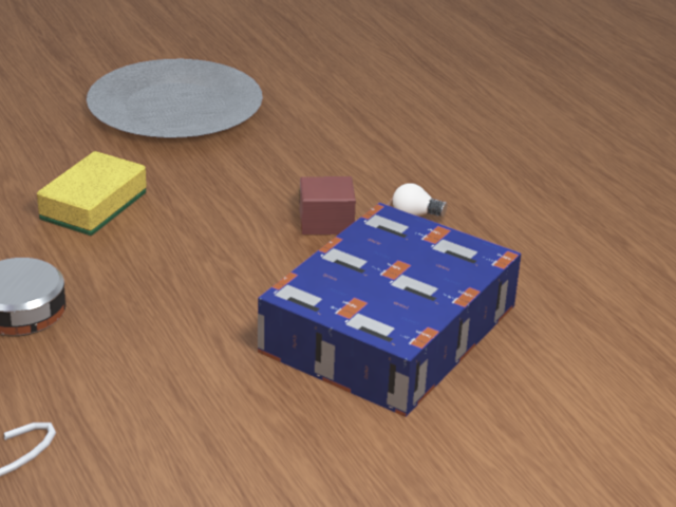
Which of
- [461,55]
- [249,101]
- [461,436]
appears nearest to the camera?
[461,436]

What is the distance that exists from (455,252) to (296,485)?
29.5 cm

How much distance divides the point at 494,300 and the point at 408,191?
0.205m

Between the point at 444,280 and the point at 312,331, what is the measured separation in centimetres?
13.5

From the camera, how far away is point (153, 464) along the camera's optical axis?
1.094 metres

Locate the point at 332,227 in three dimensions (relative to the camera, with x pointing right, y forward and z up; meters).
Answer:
(-0.006, 1.388, 0.026)

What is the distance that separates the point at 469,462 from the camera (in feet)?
3.644

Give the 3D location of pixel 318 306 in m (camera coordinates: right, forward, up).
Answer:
(-0.017, 1.180, -0.046)

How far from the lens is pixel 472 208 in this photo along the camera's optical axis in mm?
1448

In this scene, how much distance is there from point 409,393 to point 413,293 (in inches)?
4.03

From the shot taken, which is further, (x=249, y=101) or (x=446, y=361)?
(x=249, y=101)

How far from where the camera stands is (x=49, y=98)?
1.629m

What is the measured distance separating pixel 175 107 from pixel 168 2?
0.328 metres

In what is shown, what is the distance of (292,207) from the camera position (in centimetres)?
143.7

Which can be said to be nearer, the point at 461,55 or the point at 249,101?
the point at 249,101

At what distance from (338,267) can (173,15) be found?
29.05 inches

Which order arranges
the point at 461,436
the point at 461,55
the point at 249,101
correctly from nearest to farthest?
the point at 461,436 → the point at 249,101 → the point at 461,55

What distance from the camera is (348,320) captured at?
1165mm

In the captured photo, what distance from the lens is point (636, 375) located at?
1.216m

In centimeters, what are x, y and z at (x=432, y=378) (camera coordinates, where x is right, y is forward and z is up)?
(8.1, 117.7, -10.8)

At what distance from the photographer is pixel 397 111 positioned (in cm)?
163.2

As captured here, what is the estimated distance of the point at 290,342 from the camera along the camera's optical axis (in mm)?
1192
